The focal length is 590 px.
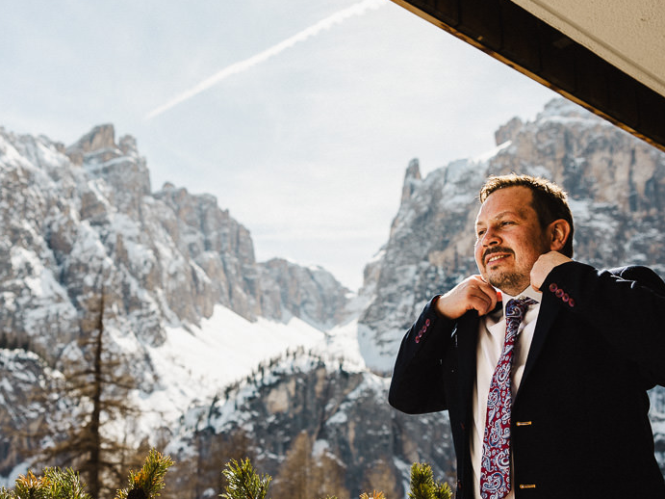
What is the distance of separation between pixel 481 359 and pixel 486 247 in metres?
0.29

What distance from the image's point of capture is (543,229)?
5.15ft

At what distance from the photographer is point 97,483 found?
37.4 feet

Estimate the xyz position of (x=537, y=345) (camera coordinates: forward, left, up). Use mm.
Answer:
(1343, -454, -213)

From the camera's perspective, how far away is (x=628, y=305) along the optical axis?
1.26 metres

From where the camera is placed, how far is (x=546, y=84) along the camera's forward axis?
206 centimetres

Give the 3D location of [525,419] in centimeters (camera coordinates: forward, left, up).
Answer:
(130, -42, -37)

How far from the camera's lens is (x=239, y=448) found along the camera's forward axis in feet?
81.0

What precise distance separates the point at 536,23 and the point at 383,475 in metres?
73.3

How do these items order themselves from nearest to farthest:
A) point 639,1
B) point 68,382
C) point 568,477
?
point 568,477 < point 639,1 < point 68,382

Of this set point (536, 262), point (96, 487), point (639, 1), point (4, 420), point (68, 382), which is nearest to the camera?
point (536, 262)

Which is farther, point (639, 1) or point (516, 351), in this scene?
point (639, 1)

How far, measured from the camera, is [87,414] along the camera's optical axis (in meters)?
11.8

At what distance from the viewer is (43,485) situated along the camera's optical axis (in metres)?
1.91

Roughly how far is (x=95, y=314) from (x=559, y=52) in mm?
14741

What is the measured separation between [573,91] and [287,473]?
42.6m

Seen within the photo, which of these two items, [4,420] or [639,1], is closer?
[639,1]

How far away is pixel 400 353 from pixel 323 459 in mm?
79173

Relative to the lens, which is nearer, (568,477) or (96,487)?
(568,477)

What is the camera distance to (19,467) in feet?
244

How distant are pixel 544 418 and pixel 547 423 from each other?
0.04 ft

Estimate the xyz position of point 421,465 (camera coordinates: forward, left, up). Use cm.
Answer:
(246, -36, -89)

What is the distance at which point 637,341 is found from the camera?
1.24 meters
